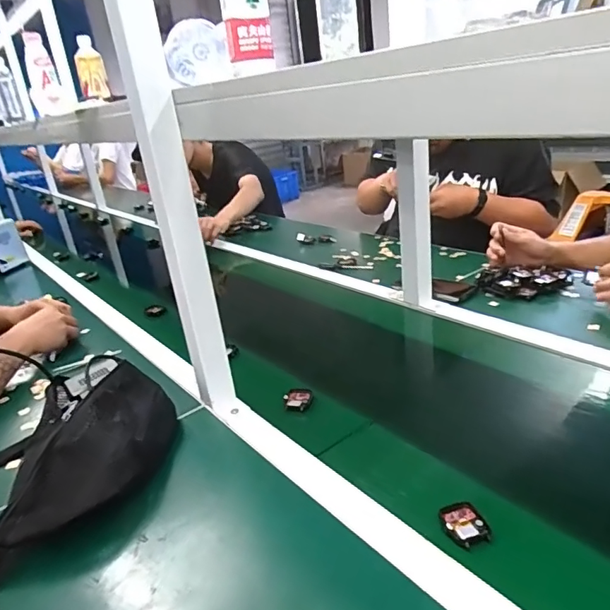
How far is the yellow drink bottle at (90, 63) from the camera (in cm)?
117.2
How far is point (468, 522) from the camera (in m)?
0.475
